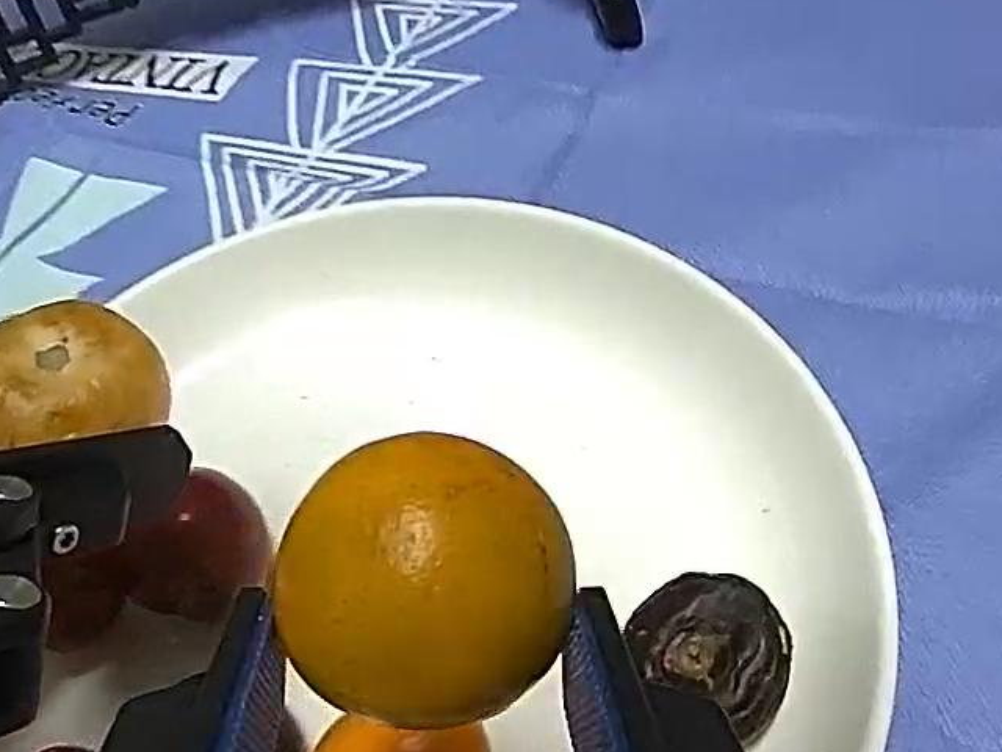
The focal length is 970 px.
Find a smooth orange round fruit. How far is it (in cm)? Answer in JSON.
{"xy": [423, 574], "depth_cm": 10.1}
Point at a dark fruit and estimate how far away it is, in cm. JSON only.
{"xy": [711, 636], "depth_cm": 19.8}
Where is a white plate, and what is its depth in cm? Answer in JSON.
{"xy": [667, 417], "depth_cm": 25.5}
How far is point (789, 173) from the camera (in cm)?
32.2
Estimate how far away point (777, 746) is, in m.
0.191
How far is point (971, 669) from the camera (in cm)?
20.2
